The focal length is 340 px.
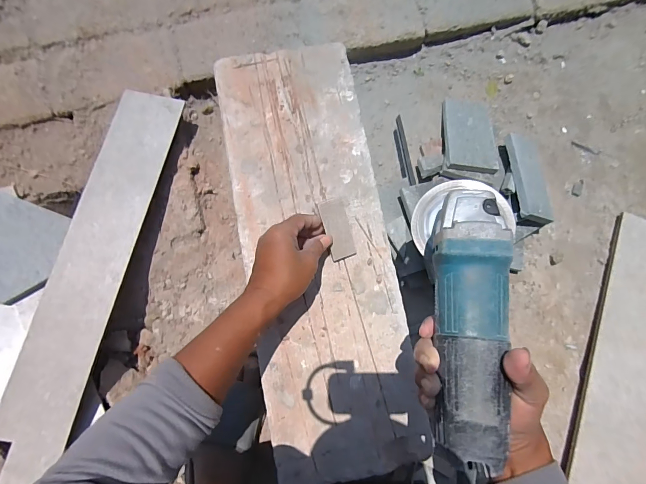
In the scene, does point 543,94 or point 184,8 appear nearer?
point 184,8

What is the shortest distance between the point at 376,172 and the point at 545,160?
0.307 m

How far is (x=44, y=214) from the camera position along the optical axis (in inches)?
20.69

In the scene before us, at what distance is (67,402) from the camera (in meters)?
0.425

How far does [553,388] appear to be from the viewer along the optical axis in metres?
0.523

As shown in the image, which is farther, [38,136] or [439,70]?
[439,70]

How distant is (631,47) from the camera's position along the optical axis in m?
0.666

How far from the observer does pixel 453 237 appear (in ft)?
0.990

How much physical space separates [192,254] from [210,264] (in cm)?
3.2

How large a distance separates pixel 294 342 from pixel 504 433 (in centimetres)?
24.7

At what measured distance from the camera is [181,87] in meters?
0.559

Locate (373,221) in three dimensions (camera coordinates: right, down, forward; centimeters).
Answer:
(6.9, -2.8, 46.3)

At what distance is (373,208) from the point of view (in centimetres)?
46.5

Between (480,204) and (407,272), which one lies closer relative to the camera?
(480,204)

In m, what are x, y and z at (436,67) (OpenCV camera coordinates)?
(0.210, -0.322, 0.631)

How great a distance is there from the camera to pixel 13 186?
1.771 feet

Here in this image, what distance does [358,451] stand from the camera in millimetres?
406

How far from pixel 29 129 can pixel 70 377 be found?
40.0 centimetres

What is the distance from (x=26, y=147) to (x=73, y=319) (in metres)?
0.311

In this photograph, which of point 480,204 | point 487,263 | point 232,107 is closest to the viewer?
point 487,263

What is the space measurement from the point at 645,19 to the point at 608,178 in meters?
0.359

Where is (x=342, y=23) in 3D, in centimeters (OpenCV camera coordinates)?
(3.3, -37.1, 58.2)

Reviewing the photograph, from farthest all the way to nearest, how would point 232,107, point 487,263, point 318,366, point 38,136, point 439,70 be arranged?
point 439,70
point 38,136
point 232,107
point 318,366
point 487,263
